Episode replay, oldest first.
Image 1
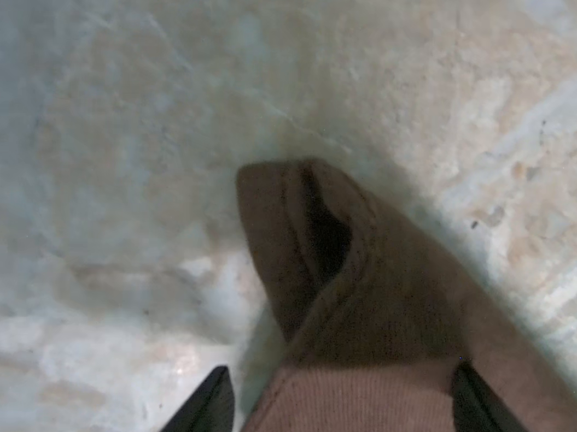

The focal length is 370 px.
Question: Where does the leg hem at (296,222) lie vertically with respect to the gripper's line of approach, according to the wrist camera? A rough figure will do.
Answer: 4 centimetres up.

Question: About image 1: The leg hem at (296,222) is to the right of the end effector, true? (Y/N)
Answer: N.

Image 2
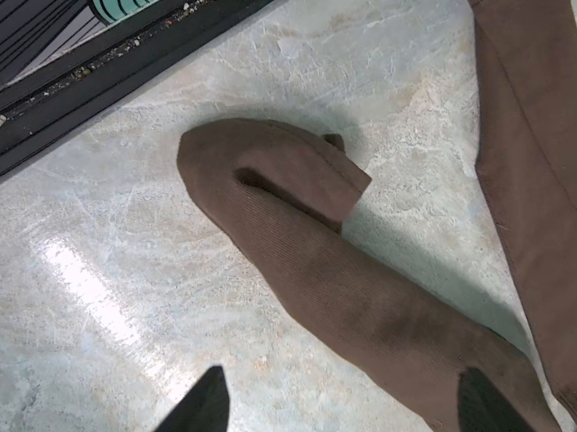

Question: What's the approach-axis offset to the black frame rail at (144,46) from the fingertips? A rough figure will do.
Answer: 23 centimetres.

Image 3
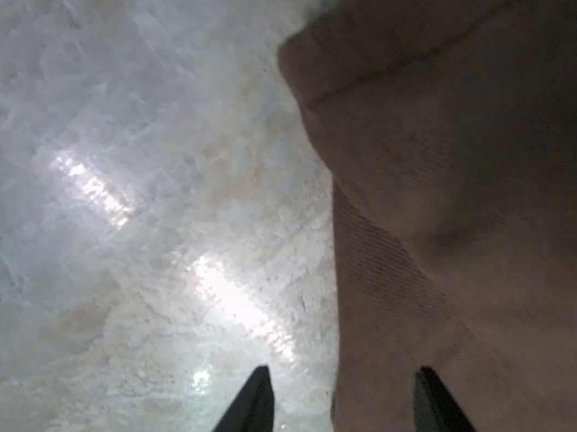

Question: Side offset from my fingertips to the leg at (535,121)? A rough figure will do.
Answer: 6 centimetres to the right.

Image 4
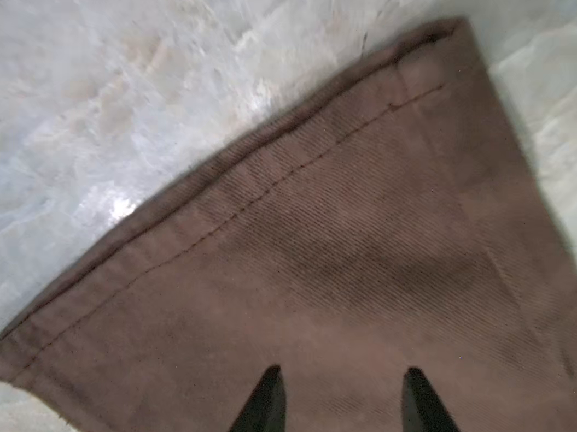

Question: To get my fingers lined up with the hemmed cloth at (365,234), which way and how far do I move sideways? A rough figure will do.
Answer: 1 centimetre to the right.

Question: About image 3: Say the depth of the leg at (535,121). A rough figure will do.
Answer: 11 centimetres.

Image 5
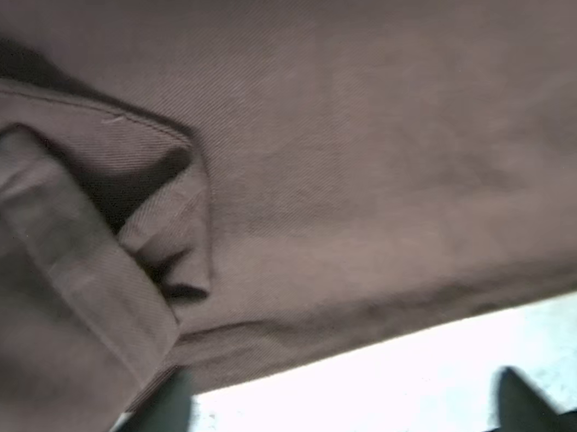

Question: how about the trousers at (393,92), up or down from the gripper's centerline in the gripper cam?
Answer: Up.

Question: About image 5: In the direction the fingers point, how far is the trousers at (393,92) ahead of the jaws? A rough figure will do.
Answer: 12 centimetres.

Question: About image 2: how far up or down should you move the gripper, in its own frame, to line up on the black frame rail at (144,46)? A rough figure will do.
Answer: 4 centimetres up.

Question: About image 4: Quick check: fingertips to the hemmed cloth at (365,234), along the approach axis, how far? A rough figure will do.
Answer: 5 centimetres.

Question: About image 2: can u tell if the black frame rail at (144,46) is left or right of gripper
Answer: Left.

